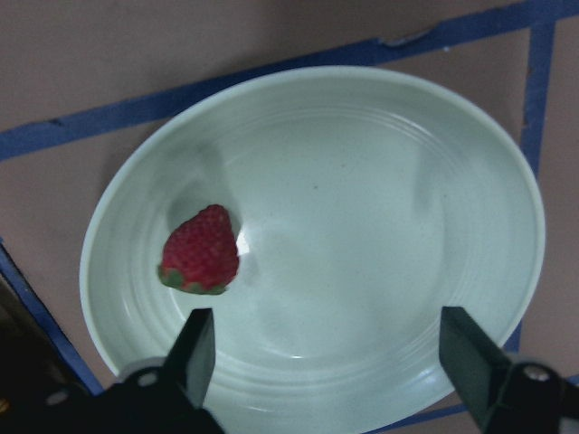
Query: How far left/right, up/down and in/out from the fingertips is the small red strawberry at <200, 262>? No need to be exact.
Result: 48 mm left, 20 mm up, 4 mm forward
